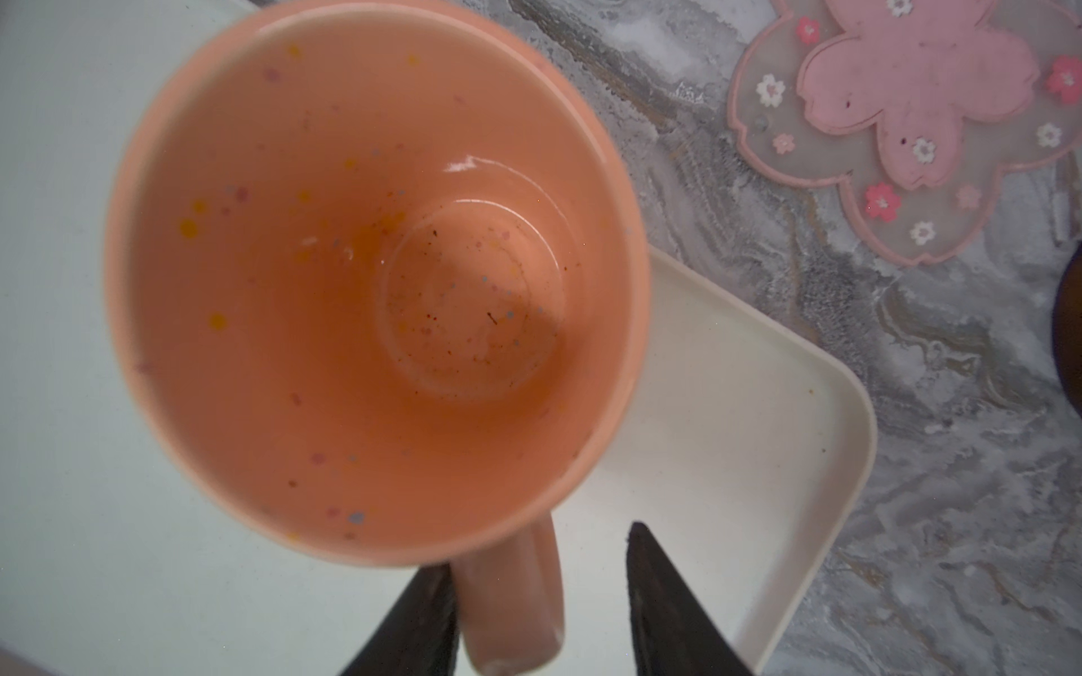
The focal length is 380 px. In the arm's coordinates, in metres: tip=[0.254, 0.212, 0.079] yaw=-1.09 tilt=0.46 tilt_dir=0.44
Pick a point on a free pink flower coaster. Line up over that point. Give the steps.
Free pink flower coaster: pixel (910, 99)
Going straight down, the gripper lands at: (537, 455)
Gap right in the picture ≈ 0.157 m
Gap up in the picture ≈ 0.138 m
Picture right, in the arm's axes = (cos(yaw), sin(yaw)) = (cos(-1.09), sin(-1.09)) = (0.462, -0.887)
Picture up, in the arm's axes = (-sin(yaw), cos(yaw)) = (0.887, 0.462)
Move = gap right · picture right + gap up · picture up = 0.157 · (0.462, -0.887) + 0.138 · (0.887, 0.462) = (0.195, -0.076) m
Target = tip + move = (0.254, 0.212) + (0.195, -0.076) = (0.449, 0.136) m
Length of the move = √(0.195² + (-0.076)²) = 0.209 m
Lined up to begin with (within 0.02 m)? 0.209 ≥ 0.02, so no
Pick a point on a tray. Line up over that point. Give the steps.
Tray: pixel (141, 585)
Going straight down, the gripper lands at: (537, 455)
Gap right in the picture ≈ -0.165 m
Gap up in the picture ≈ -0.050 m
Picture right, in the arm's axes = (cos(yaw), sin(yaw)) = (cos(-1.09), sin(-1.09)) = (0.462, -0.887)
Picture up, in the arm's axes = (-sin(yaw), cos(yaw)) = (0.887, 0.462)
Move = gap right · picture right + gap up · picture up = -0.165 · (0.462, -0.887) + (-0.050) · (0.887, 0.462) = (-0.121, 0.123) m
Target = tip + move = (0.254, 0.212) + (-0.121, 0.123) = (0.133, 0.335) m
Length of the move = √((-0.121)² + 0.123²) = 0.173 m
Lined up to begin with (within 0.02 m)? 0.173 ≥ 0.02, so no
